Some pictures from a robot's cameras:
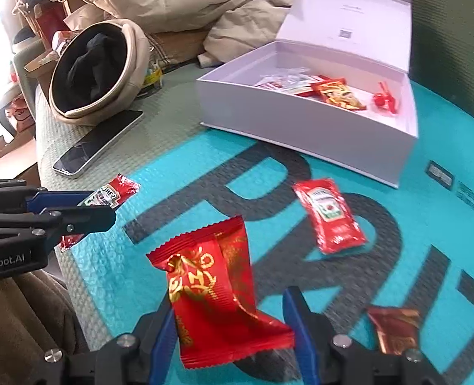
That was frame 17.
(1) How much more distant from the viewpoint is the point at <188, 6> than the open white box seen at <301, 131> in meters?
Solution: Roughly 0.160 m farther from the camera.
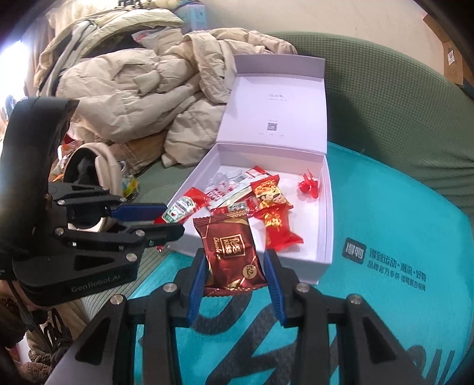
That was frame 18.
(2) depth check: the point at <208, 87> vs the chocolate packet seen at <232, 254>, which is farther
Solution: The point at <208, 87> lies farther out.
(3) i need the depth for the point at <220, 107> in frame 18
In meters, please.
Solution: The camera is 0.387 m from the point at <220, 107> in frame 18.
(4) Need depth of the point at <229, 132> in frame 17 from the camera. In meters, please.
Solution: The camera is 0.286 m from the point at <229, 132> in frame 17.
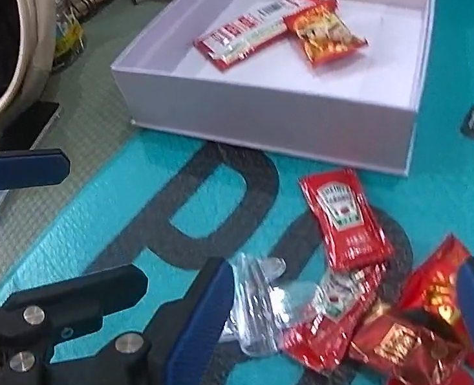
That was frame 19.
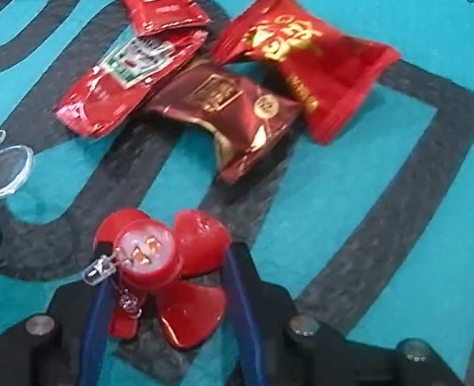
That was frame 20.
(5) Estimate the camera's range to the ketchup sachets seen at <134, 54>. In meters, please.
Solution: Estimated at 0.161 m.
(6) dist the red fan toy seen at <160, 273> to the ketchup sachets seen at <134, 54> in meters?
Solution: 0.105 m or so.
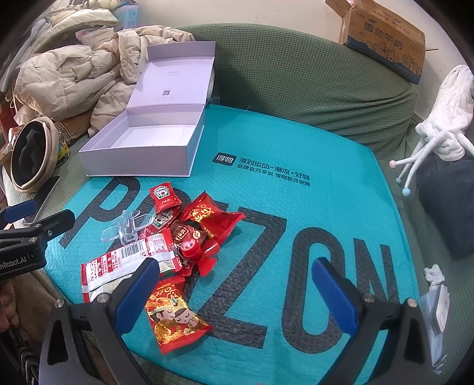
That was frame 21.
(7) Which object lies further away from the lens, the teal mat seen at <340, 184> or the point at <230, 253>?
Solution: I think the teal mat seen at <340, 184>.
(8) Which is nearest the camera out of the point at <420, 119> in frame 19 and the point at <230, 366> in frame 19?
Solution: The point at <230, 366> in frame 19, by the look of it.
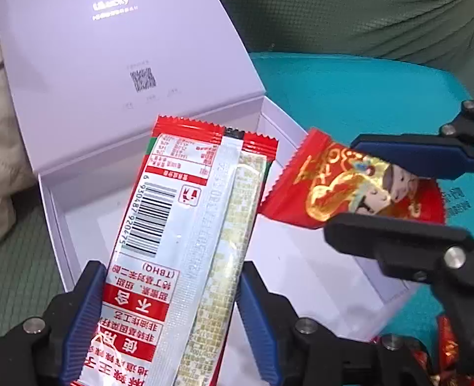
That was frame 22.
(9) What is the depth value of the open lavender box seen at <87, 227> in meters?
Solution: Its depth is about 0.239 m.
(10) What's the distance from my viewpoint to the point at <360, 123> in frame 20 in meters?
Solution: 0.161 m from the camera.
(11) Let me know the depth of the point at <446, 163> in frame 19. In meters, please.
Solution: I'd say 0.247 m.
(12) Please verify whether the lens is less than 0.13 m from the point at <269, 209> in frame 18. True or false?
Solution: False.
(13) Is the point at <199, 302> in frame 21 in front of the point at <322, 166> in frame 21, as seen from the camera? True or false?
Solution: True.
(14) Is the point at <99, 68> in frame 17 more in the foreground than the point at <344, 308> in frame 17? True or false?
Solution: False.
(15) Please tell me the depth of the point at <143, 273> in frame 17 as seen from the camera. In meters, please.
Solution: Roughly 0.173 m from the viewpoint.
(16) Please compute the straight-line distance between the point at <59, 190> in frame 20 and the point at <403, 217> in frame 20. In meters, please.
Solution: About 0.139 m.
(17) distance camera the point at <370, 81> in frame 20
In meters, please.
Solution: Roughly 0.150 m.
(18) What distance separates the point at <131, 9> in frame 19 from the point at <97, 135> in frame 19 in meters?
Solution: My estimate is 0.229 m.
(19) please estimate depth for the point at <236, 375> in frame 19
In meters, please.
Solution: Close to 0.206 m.
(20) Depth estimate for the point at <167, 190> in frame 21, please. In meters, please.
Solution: That's 0.259 m.
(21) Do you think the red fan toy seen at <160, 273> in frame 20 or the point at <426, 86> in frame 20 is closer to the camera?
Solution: The red fan toy seen at <160, 273> in frame 20 is nearer the lens.
